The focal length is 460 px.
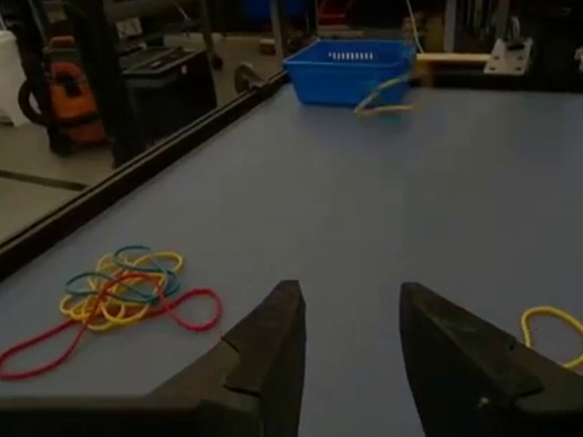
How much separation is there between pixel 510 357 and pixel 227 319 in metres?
0.234

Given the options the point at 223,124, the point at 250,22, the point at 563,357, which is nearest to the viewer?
the point at 563,357

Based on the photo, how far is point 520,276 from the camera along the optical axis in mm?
286

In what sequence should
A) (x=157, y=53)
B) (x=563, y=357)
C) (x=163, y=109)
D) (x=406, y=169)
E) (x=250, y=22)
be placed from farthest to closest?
1. (x=250, y=22)
2. (x=157, y=53)
3. (x=163, y=109)
4. (x=406, y=169)
5. (x=563, y=357)

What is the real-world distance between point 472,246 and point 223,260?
177 millimetres

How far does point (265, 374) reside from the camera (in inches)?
2.52

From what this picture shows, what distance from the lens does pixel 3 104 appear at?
130.97 inches

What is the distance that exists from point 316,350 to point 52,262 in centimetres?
23.1

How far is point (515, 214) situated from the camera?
344 mm

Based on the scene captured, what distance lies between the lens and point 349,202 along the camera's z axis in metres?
0.391

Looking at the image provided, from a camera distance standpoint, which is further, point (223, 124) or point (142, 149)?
point (142, 149)

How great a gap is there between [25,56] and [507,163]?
3469 millimetres

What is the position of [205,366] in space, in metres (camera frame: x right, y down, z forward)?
(-0.012, 0.021, 0.067)

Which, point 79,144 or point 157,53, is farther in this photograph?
point 79,144

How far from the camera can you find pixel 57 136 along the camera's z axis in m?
2.867

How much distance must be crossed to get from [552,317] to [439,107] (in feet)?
1.171

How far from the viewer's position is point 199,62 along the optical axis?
244.3 centimetres

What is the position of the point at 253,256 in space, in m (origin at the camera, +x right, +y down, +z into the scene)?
(-0.027, 0.028, 0.340)

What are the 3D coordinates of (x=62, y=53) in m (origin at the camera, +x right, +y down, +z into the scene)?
(-1.311, -0.945, 2.713)

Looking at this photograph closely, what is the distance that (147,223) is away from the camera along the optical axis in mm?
401

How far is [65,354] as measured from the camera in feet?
0.903

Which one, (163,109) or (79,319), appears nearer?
(79,319)

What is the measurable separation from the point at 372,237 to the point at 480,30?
299.0 cm
